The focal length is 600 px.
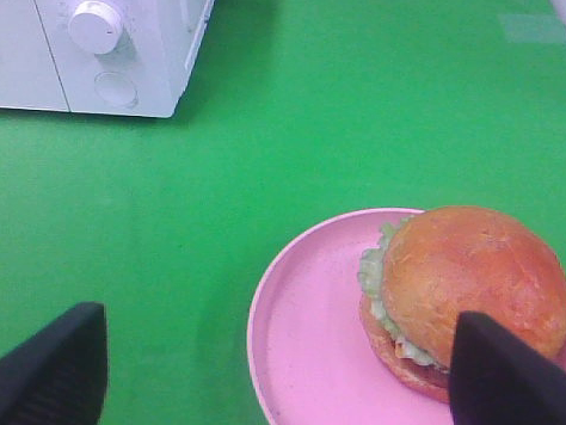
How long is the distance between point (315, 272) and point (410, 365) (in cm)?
9.4

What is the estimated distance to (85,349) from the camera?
10.4 centimetres

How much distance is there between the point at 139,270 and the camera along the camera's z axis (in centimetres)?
41.9

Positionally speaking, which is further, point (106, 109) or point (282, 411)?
point (106, 109)

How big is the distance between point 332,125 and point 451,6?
0.253 metres

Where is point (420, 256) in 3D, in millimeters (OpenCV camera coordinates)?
(73, 23, 315)

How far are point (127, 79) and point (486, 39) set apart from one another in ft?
1.228

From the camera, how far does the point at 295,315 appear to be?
1.274 ft

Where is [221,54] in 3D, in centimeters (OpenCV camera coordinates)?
(-6.2, -16.0, 59.9)

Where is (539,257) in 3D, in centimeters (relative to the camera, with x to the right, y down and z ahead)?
(13.3, 2.3, 31.2)

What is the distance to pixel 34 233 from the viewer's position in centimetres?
44.1

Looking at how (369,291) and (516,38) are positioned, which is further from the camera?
(516,38)

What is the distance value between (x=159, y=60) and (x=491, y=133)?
0.291 meters

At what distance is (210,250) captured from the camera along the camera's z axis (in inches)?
17.00

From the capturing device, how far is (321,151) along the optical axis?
1.655 feet

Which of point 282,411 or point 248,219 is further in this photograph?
point 248,219

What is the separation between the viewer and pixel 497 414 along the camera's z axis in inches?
4.06

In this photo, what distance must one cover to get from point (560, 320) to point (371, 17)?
0.440 m

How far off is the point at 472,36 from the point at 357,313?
37.6cm

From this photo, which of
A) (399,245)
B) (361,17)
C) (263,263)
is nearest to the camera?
(399,245)

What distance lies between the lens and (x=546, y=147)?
0.514m

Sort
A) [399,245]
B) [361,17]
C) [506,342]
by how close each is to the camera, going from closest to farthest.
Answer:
1. [506,342]
2. [399,245]
3. [361,17]

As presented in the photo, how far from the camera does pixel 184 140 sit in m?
0.511
